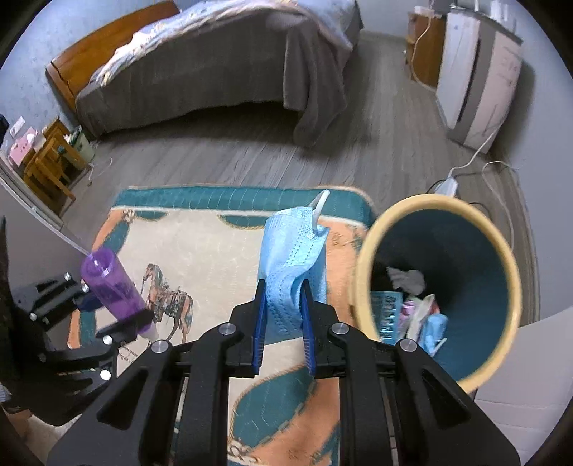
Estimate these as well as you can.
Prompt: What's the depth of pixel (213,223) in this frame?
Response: roughly 31.5 cm

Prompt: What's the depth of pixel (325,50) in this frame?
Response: roughly 49.3 cm

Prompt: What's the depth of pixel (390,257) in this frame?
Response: roughly 35.6 cm

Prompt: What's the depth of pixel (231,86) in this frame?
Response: roughly 63.6 cm

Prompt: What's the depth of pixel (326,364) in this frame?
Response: roughly 6.5 cm

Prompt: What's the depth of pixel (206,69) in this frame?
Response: roughly 59.5 cm

